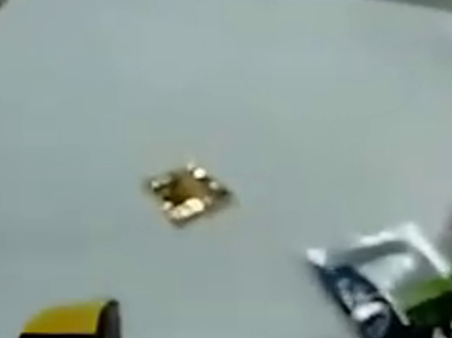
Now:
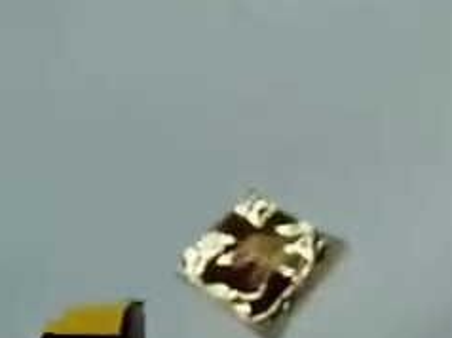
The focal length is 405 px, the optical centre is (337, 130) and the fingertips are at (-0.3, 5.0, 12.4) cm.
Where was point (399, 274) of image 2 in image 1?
[263, 219]
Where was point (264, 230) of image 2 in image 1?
[198, 180]
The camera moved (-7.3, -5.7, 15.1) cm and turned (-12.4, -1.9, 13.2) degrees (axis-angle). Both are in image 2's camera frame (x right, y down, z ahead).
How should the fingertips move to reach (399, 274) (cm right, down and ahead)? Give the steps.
Match in image 1: (263, 219)
Lens distortion: small
With the camera's turn undone = (263, 219) rotated by (12.4, 1.9, -13.2) degrees = (290, 143)
Shift in y = 143 - 274 = -131 px
Pixels from centre = 143 - 130 = 13 px
Depth = (focal length * move down - pixels from centre * move ahead) / shift = (405 * (-5.7) - 13 * 15.1) / (-131) = (-2308.5 - 196.3) / (-131) = -2504.8 / (-131) = 19.1 cm
Right of the camera: about 3.1 cm
Down from the camera: about 7.2 cm
Offset = (right, down, depth) - fingertips = (3.1, 7.2, 19.1) - (-0.3, 5.0, 12.4) = (3.4, 2.2, 6.7) cm
Between the fingers? no
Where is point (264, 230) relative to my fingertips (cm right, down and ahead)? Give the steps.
Match in image 1: (198, 180)
Lens distortion: small
With the camera's turn undone = (198, 180) rotated by (12.4, 1.9, -13.2) degrees = (219, 121)
Shift in y = 121 - 230 = -109 px
Pixels from centre = 121 - 130 = -9 px
Depth = (focal length * move down - pixels from centre * move ahead) / shift = (405 * (-5.7) - (-9) * 15.1) / (-109) = (-2308.5 - (-135.9)) / (-109) = -2172.6 / (-109) = 19.9 cm
Right of the camera: about -3.7 cm
Down from the camera: about 5.1 cm
Offset = (right, down, depth) - fingertips = (-3.7, 5.1, 19.9) - (-0.3, 5.0, 12.4) = (-3.4, 0.1, 7.5) cm
Between the fingers? no
